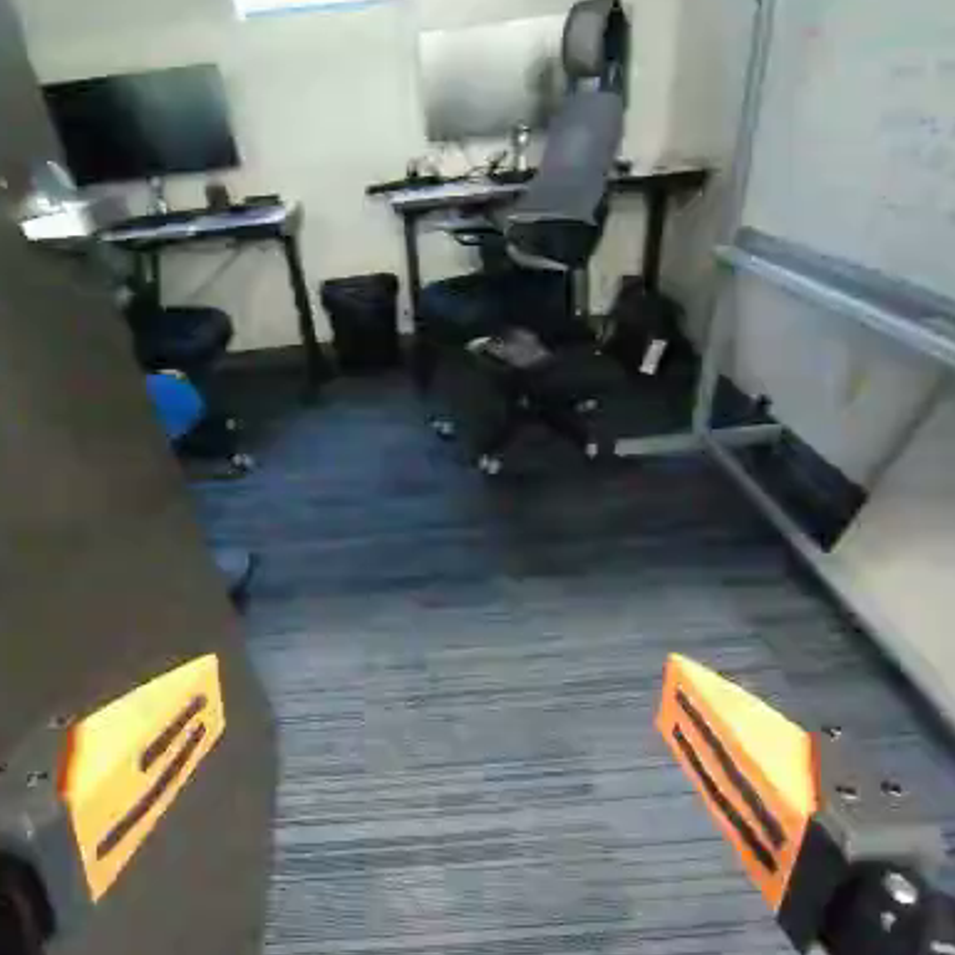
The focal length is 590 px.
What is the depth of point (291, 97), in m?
2.49
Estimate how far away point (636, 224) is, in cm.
278.0
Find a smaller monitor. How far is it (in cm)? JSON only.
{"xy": [152, 122], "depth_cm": 243.4}
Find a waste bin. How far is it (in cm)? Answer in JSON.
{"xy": [363, 303], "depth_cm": 276.9}
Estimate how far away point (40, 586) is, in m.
0.53
